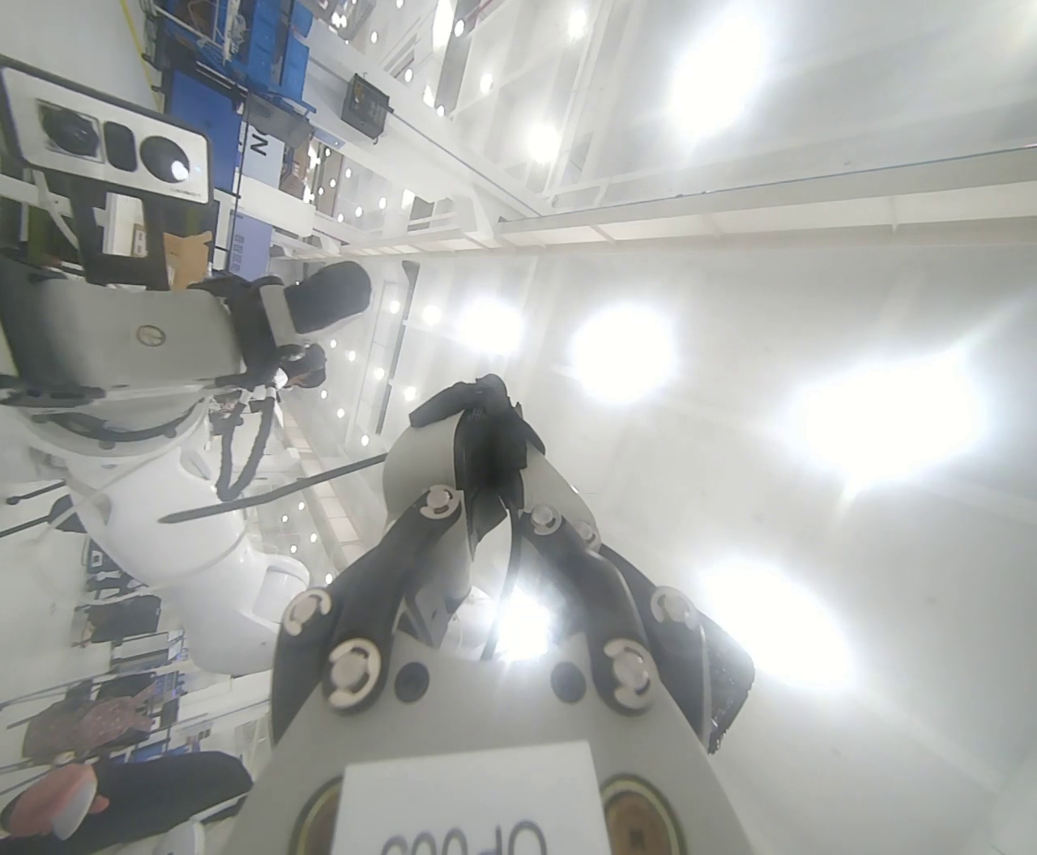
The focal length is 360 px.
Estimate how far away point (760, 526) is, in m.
3.221
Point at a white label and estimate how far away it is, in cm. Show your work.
Location: (535, 800)
Edges: (341, 798), (599, 798)
Apparent size = 599 - 341 = 258 px
Real size: about 3.5 cm
Depth = focal length * real size / apparent size = 360 * 3.5 / 258 = 4.9 cm
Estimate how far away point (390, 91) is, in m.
4.470
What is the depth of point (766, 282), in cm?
342.4
